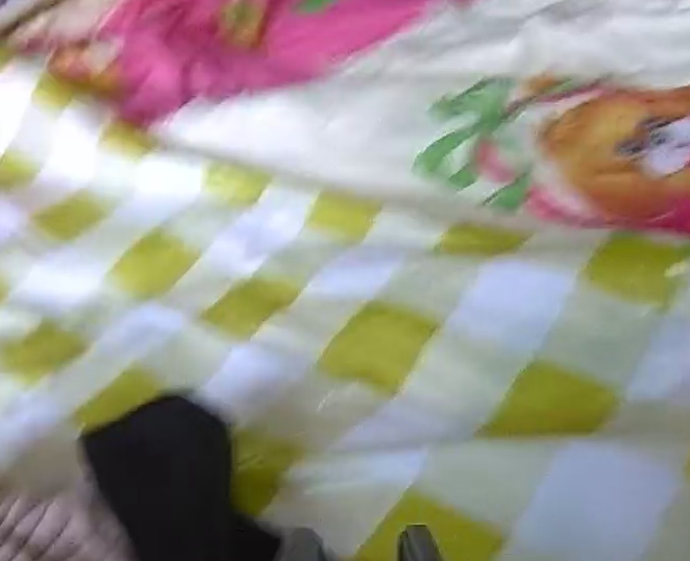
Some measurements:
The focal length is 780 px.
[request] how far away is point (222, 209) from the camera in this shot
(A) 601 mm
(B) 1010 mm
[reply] (A)
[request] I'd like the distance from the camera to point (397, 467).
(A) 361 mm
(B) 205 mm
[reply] (A)
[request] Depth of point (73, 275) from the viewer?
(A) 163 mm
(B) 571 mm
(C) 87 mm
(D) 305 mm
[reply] (B)
